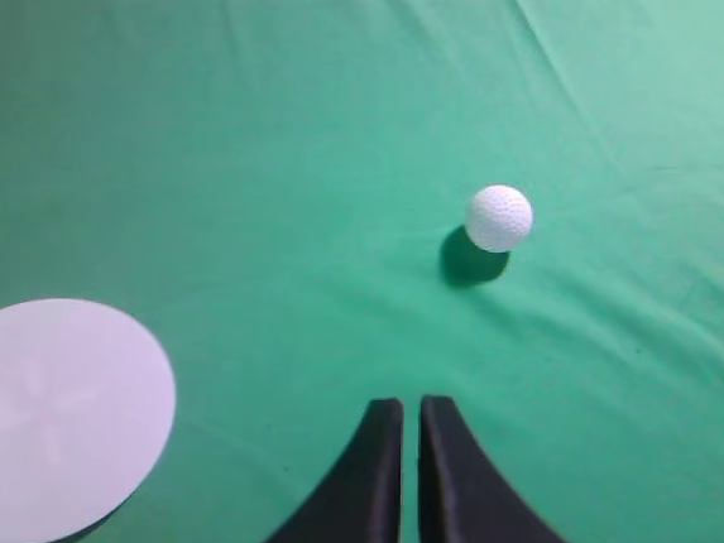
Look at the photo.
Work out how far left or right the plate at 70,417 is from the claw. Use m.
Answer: About 0.17 m to the left, I think.
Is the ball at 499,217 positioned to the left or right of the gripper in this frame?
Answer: Hmm, right.
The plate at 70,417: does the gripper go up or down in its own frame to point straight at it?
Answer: Move the gripper down.
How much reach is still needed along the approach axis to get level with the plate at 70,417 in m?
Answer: Approx. 0.16 m.
